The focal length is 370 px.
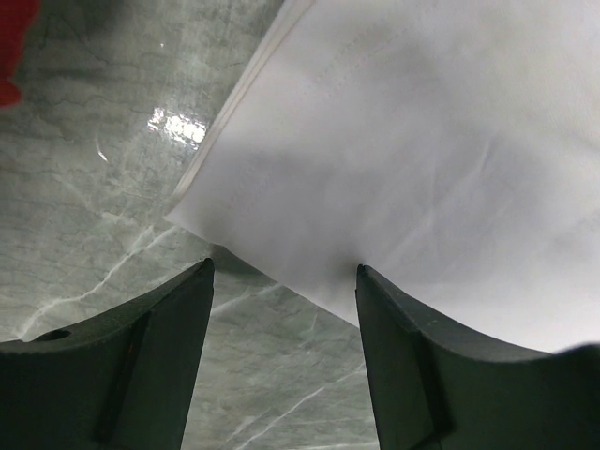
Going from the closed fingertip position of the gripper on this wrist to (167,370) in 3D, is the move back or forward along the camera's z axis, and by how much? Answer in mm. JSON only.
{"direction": "back", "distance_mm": 49}

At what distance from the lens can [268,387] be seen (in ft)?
0.656

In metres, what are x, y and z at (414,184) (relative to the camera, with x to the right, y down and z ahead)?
(0.042, -0.016, 0.134)

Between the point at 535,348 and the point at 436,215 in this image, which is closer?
the point at 436,215

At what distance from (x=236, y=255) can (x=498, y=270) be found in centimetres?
11.0

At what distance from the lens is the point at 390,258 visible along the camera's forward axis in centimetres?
15.2

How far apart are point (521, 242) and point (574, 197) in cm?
2.4

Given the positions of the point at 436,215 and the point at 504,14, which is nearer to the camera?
the point at 504,14

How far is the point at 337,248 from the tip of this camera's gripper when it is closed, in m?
0.023

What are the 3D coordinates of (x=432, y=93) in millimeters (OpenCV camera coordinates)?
(43, -43, 117)

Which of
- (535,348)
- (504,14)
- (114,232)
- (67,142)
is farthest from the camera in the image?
(535,348)

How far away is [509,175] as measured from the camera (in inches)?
5.16

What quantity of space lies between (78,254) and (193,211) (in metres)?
0.057

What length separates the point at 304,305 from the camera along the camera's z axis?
0.548 feet

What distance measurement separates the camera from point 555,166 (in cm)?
12.9

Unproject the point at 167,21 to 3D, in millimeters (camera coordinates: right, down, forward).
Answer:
(-39, -61, 108)

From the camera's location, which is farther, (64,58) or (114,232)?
(114,232)

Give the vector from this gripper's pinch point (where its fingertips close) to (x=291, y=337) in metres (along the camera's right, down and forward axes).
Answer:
(0.002, 0.036, 0.029)

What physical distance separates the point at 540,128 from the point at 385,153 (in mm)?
52

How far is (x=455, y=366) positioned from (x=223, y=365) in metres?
0.157

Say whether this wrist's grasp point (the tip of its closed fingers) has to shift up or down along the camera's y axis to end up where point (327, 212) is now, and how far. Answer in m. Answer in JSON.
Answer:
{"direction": "up", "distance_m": 0.023}

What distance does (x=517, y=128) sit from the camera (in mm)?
122

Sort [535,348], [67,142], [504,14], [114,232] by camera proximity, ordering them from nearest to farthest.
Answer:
[504,14] < [67,142] < [114,232] < [535,348]

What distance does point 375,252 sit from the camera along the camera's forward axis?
0.150 metres

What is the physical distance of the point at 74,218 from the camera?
0.478ft

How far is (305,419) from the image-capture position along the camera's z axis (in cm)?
21.5

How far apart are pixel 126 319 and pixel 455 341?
7.4 centimetres
